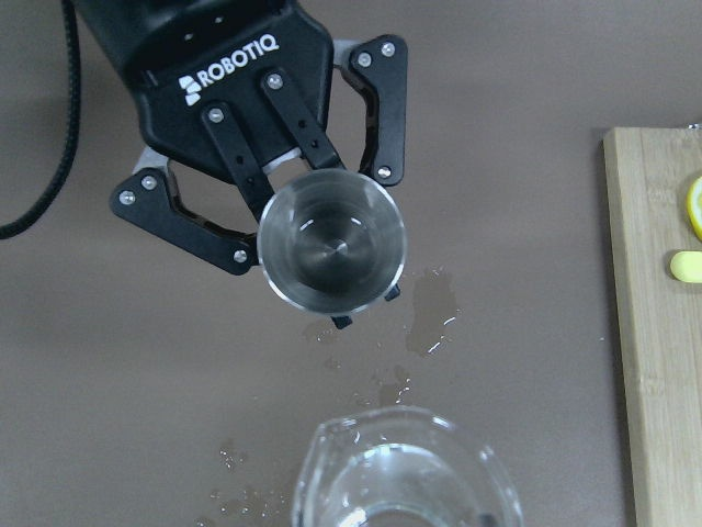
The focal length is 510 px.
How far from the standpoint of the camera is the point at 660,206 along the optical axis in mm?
357

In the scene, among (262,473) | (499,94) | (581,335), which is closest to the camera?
(262,473)

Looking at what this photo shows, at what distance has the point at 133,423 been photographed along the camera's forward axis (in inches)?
13.28

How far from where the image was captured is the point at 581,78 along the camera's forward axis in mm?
395

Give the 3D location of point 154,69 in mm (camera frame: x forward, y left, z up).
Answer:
(189, 74, 72)

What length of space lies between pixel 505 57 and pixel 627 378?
254 millimetres

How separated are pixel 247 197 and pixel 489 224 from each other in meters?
0.221

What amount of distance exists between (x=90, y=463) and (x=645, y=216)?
0.412 m

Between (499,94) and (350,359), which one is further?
(499,94)

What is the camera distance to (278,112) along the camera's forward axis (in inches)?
7.76

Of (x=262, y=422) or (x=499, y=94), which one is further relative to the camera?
(x=499, y=94)

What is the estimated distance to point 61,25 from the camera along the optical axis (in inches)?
15.51

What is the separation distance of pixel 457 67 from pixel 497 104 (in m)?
0.043

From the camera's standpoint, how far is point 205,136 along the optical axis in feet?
0.653

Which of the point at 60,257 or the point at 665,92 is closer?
the point at 60,257

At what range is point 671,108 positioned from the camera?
0.391m

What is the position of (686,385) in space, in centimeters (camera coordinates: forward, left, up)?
(33.4, -22.0, -8.2)

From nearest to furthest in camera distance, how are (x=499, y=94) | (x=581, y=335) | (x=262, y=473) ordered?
(x=262, y=473) → (x=581, y=335) → (x=499, y=94)

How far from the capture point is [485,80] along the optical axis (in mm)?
393

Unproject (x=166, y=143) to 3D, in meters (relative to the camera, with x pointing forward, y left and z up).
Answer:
(0.197, 0.072, 0.046)

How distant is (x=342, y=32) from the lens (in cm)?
39.9

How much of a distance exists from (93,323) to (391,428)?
216mm

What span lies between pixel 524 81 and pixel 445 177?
0.102 m
